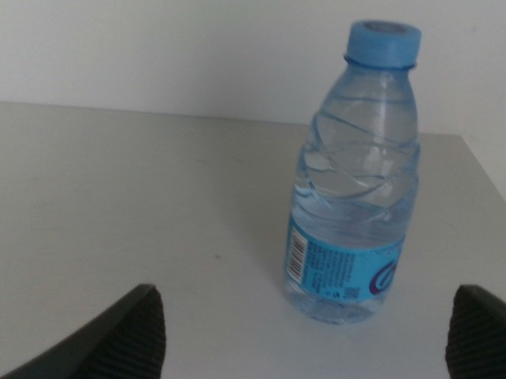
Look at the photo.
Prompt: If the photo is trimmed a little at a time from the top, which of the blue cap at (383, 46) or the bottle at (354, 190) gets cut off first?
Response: The blue cap.

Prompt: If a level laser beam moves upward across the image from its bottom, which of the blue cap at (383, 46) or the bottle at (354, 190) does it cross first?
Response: The bottle.

